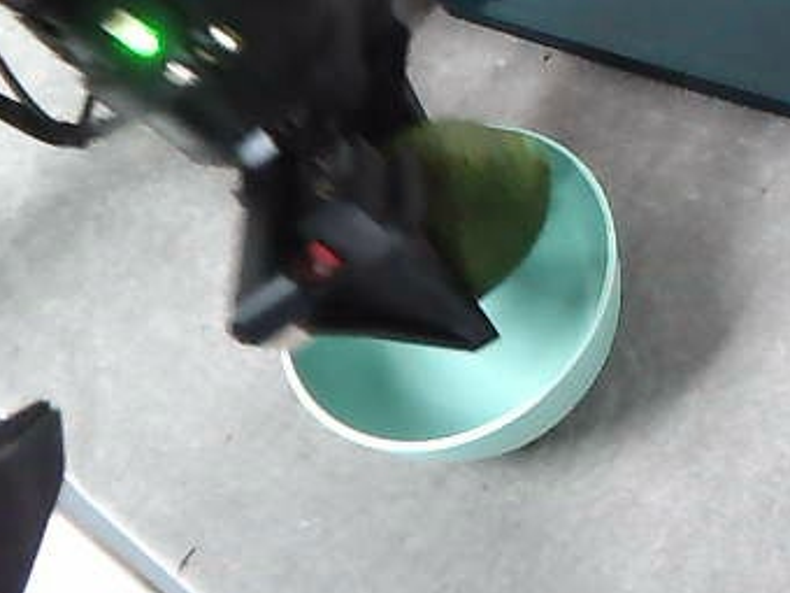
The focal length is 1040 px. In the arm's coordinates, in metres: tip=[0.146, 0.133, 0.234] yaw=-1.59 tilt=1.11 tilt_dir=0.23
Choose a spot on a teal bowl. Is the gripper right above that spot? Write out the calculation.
Teal bowl: at (405, 398)
Spot straight below the gripper: below the picture
Gap right in the picture ≈ -0.108 m
Gap up in the picture ≈ 0.117 m
Picture right, in the arm's axes = (cos(yaw), sin(yaw)) = (cos(-1.59), sin(-1.59)) = (-0.019, -1.000)
Picture up, in the arm's axes = (-sin(yaw), cos(yaw)) = (1.000, -0.019)
Move = gap right * picture right + gap up * picture up = -0.108 * (-0.019, -1.000) + 0.117 * (1.000, -0.019) = (0.119, 0.106) m
New position = tip + move = (0.146, 0.133) + (0.119, 0.106) = (0.265, 0.239) m
Distance to move = sqrt(0.119^2 + 0.106^2) = 0.159 m
Lined up (within 0.02 m)? 0.159 >= 0.02, so no
